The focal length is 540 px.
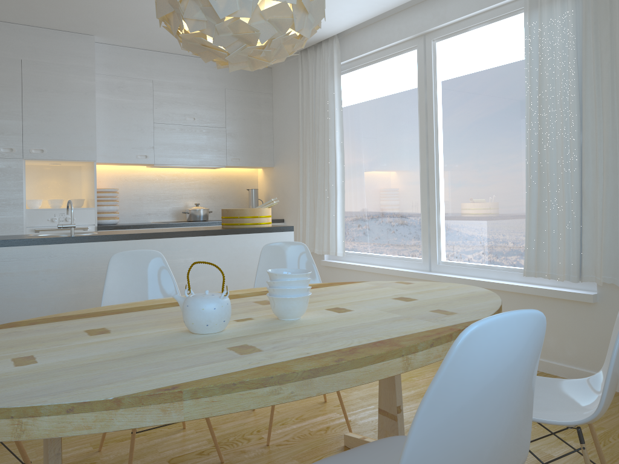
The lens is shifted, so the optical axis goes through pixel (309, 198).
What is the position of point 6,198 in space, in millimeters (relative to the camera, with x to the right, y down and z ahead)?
(-2540, 2, 4492)

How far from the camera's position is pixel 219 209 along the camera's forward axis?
622 centimetres

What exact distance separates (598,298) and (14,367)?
3038 mm

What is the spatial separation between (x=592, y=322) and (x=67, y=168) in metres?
4.71

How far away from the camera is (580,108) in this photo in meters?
3.14

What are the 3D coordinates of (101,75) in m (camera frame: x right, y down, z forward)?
(-1.99, -1.18, 5.14)

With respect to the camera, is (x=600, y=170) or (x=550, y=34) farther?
(x=550, y=34)

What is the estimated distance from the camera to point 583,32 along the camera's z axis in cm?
313

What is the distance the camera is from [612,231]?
2.97 metres

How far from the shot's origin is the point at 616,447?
2364 mm

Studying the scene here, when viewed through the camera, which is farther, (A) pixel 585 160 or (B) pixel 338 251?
(B) pixel 338 251

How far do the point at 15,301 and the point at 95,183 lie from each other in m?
2.13

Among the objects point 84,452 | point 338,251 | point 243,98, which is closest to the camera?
point 84,452

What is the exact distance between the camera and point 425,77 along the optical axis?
434 centimetres

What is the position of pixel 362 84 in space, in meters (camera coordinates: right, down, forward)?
(0.50, -1.07, 5.02)

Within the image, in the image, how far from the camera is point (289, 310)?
173cm

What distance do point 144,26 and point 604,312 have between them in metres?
4.16

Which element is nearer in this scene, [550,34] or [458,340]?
[458,340]

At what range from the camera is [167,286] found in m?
2.65

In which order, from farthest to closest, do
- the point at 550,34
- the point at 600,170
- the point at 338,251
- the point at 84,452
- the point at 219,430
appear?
the point at 338,251 > the point at 550,34 > the point at 600,170 > the point at 219,430 > the point at 84,452

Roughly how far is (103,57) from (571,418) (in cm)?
495

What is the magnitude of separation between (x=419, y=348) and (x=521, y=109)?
2.69 meters

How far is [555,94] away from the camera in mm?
3263
